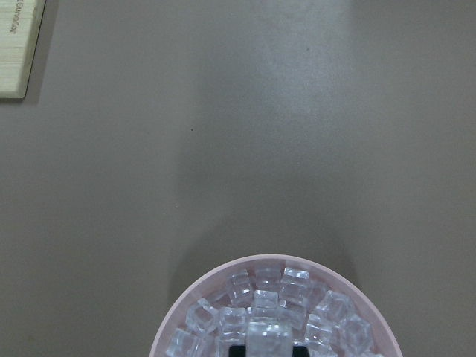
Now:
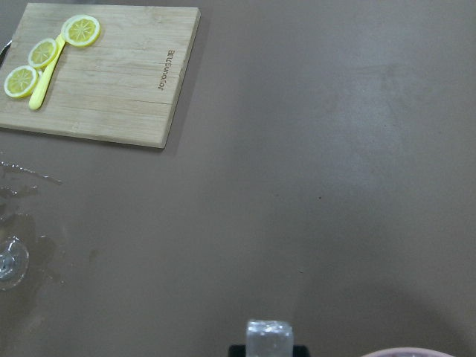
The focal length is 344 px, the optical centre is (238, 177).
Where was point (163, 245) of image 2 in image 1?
[31, 201]
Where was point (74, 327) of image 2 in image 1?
out of view
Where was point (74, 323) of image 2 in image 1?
out of view
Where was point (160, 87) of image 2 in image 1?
[12, 30]
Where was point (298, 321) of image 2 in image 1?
[176, 257]
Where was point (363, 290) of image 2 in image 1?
[238, 216]
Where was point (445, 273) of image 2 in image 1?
[317, 188]
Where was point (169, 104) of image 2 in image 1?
[23, 48]
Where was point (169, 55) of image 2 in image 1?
out of view
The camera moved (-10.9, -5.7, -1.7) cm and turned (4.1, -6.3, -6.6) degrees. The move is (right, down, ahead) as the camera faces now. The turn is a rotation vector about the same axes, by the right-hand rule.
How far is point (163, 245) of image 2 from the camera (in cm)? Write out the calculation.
Same point in image 1: (31, 201)
Lens distortion: small
Without the rotation = (31, 201) rotated by (-4.1, 6.3, 6.6) degrees = (76, 203)
Shift in x = 76 - 163 = -87 px
Pixels from centre = 76 - 238 = -162 px
Depth = (focal length * move right - pixels from centre * move ahead) / shift = (344 * (-10.9) - (-162) * (-1.7)) / (-87) = (-3749.6 - 275.4) / (-87) = -4025 / (-87) = 46.3 cm
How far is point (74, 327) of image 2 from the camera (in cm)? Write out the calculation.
Same point in image 1: out of view, so can't triangulate
Depth: about 44.1 cm
